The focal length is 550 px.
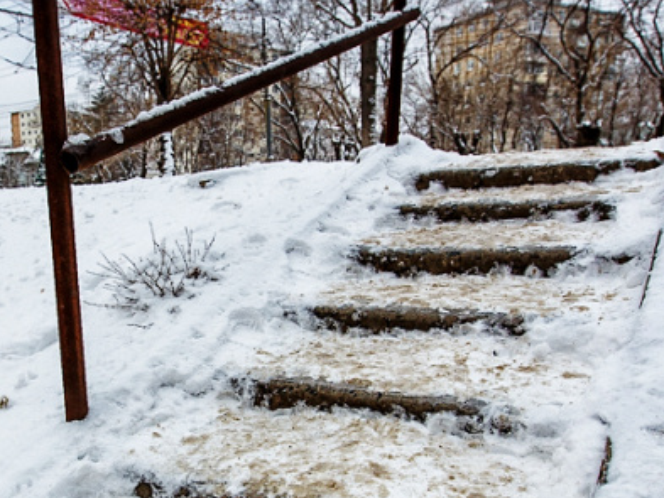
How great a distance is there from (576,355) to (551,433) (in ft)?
1.34

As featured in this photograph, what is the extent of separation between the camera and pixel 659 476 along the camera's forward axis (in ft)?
4.09

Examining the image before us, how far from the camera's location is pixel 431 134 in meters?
28.7

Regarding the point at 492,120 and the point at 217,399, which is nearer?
the point at 217,399

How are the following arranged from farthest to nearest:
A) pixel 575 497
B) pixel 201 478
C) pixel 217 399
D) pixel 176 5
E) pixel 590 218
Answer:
1. pixel 176 5
2. pixel 590 218
3. pixel 217 399
4. pixel 201 478
5. pixel 575 497

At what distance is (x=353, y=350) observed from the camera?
2184mm

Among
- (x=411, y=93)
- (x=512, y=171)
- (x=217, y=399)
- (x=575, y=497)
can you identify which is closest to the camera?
(x=575, y=497)

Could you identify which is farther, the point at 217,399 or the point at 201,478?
the point at 217,399

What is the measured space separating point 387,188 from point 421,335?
1574 mm

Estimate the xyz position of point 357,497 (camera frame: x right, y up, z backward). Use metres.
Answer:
(0.07, -0.66, -1.43)

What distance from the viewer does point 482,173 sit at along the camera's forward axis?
347cm

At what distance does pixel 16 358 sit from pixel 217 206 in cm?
167

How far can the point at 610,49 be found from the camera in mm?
24522

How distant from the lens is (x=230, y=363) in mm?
2122

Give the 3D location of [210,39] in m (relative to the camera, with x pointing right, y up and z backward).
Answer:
(-3.16, 5.39, -14.51)

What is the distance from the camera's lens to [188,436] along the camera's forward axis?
1.81 metres

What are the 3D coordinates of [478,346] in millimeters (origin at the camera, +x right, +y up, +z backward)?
(548, -369, -2067)

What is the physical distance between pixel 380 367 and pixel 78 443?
1065 millimetres

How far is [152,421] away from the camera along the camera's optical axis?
1.88 meters

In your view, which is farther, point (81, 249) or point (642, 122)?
point (642, 122)

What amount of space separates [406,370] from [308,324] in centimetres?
58

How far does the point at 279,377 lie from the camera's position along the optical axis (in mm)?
1996

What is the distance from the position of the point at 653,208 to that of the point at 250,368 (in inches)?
77.9
